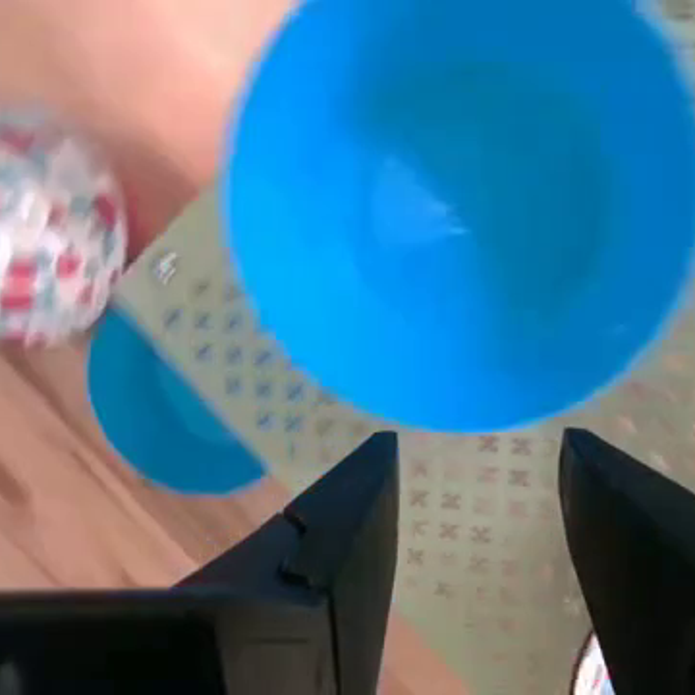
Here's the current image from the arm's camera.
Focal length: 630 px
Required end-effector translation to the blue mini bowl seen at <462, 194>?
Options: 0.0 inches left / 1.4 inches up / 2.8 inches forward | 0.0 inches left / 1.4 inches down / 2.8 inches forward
0.0 inches left / 1.4 inches up / 2.8 inches forward
